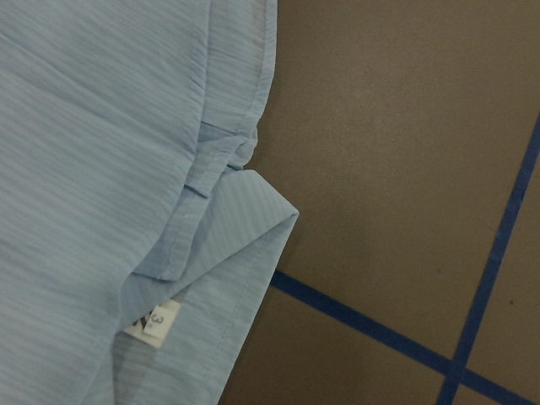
**what depth is the label at pixel [156, 320] at
Round it.**
8 inches

**Give me the depth of the shirt at pixel [101, 169]. Round it.**
9 inches

**Distance from camera to the surface at [326, 29] minus distance to the surface at [153, 305]: what is it? Round it.**
2 inches

**Judging from the image, how far is the label at pixel [156, 320] from the shirt at pixel [101, 169]? Round it.**
3 inches

**Estimate the true distance between the surface at [472, 105] and the surface at [354, 51]. Round it.**
4 inches

**Taking depth into account, what's the distance between the surface at [460, 121] and the surface at [326, 29]? Round it.**
4 inches

**Range to the surface at [73, 123]? Round it.**
9 inches

